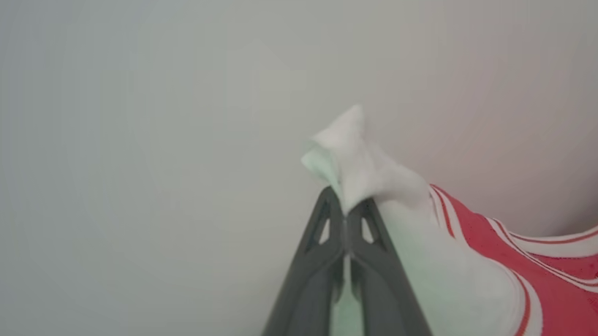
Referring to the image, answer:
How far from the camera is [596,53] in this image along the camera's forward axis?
204 millimetres

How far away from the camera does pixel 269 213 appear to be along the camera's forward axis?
0.282 meters

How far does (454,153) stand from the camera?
0.833ft

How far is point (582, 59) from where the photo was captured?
0.208 metres

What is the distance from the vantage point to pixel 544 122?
240mm

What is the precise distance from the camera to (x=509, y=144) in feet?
0.819

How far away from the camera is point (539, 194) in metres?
0.257

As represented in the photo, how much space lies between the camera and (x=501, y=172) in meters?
0.250

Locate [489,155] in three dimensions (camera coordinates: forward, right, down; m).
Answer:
(0.251, 0.141, -0.009)

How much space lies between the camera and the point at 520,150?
24.9 cm
